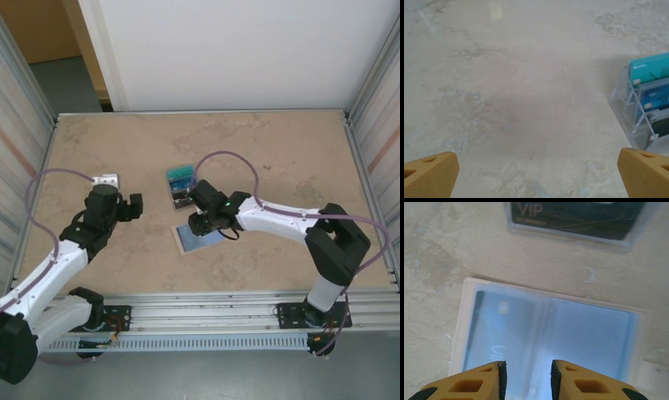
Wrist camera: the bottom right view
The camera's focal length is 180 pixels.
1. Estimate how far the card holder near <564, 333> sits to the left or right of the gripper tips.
Right 3.0 centimetres.
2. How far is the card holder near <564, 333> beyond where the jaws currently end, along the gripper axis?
5.3 centimetres.
